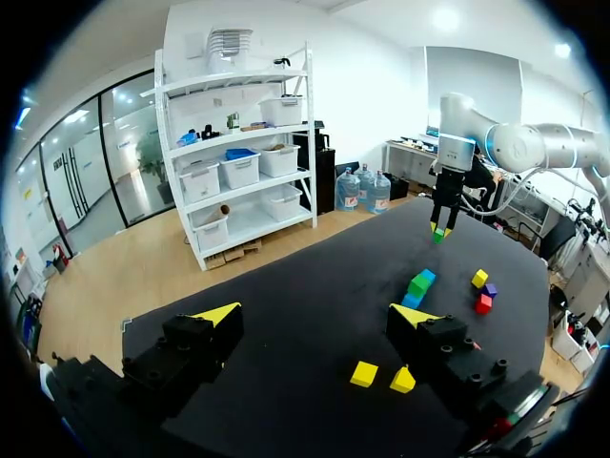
farther from camera (point 366,278 vs point 393,131): point 393,131
depth at point 426,143: 2.27 m
point 393,131 / point 317,160 distance: 1.60 m
point 155,154 depth: 1.94 m
sensor-to-point 204,334 distance: 0.06 m
point 393,260 compared to point 317,160, nearer: point 393,260
Euclidean distance point 393,260 to point 204,334: 0.47 m
